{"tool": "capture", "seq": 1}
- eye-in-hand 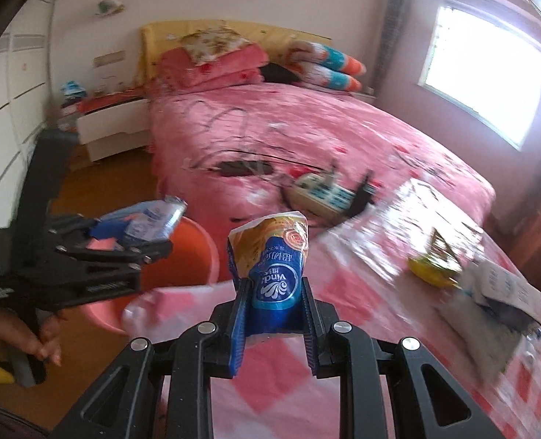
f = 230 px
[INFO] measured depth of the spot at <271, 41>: 1.603 metres.
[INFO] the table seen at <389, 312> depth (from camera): 0.187 metres.
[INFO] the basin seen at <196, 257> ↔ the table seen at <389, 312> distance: 0.277 metres.
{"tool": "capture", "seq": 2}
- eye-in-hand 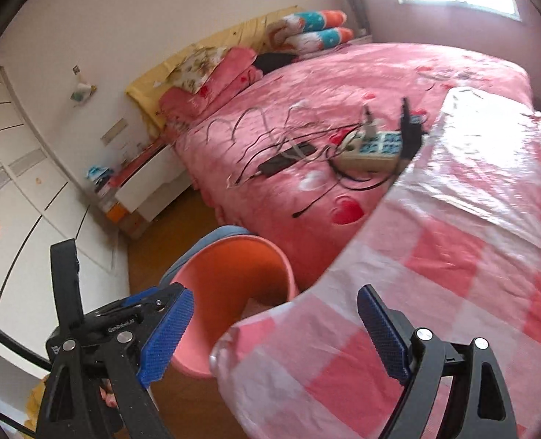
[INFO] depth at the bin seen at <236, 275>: 0.388 metres.
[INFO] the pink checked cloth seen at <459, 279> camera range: 0.112 metres.
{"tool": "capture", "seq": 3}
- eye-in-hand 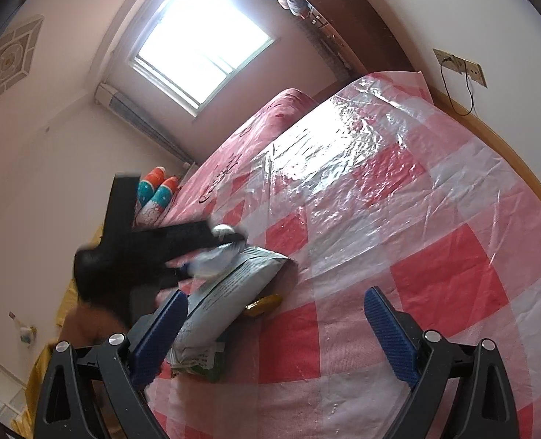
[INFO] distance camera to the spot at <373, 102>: 0.244 metres.
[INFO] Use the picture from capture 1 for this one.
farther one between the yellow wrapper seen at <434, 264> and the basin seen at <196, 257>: The basin.
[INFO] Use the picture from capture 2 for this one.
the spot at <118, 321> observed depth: 0.144 metres.
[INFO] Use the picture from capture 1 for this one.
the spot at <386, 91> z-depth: 2.266 metres.
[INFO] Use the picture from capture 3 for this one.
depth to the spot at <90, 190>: 1.997 metres.
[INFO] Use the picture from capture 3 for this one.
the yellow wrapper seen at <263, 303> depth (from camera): 0.164 metres.
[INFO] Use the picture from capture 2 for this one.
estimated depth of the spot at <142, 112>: 1.471 metres.
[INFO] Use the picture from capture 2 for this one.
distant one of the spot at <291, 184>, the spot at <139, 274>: The spot at <139, 274>.
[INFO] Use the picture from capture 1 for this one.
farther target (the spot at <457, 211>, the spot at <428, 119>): The spot at <428, 119>.
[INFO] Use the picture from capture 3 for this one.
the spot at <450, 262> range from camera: 0.092 metres.
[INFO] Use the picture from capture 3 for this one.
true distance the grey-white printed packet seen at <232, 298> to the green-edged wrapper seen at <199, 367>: 0.080 metres.
